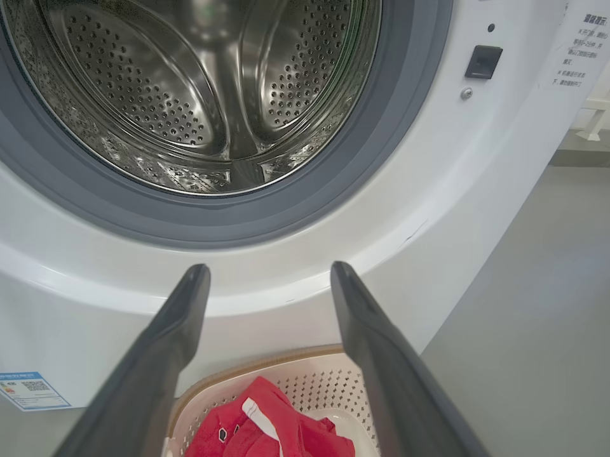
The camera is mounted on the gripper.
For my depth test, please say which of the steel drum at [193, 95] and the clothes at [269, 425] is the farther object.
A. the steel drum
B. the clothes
A
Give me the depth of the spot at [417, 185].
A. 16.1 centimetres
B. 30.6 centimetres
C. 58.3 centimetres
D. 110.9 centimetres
B
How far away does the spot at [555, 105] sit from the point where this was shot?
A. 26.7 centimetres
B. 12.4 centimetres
A
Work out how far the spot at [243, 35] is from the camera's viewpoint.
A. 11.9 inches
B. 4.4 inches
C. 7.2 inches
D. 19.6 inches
D
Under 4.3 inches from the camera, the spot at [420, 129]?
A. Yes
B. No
B
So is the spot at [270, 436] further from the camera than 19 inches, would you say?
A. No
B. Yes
A
